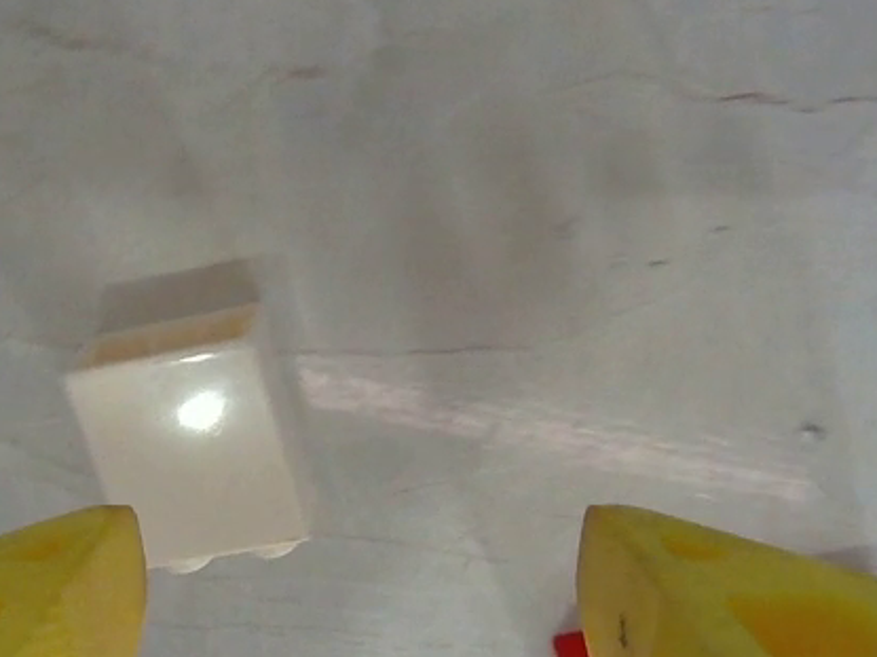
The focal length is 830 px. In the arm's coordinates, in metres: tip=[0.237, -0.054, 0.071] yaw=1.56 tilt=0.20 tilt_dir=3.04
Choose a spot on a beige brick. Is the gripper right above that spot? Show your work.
Beige brick: at (193, 446)
Spot straight below the gripper: (351, 357)
Offset right in the image ≈ -0.026 m
Offset up in the image ≈ -0.009 m
Image right, in the arm's axes = (cos(yaw), sin(yaw)) = (cos(1.56), sin(1.56)) = (0.011, 1.000)
Image up, in the arm's axes = (-sin(yaw), cos(yaw)) = (-1.000, 0.011)
Move = offset right × image right + offset up × image up = -0.026 × (0.011, 1.000) + (-0.009) × (-1.000, 0.011) = (0.009, -0.026) m
Target = tip + move = (0.237, -0.054) + (0.009, -0.026) = (0.246, -0.080) m
Length of the move = √(0.009² + (-0.026)²) = 0.028 m
Lined up (within 0.02 m)? 0.028 ≥ 0.02, so no
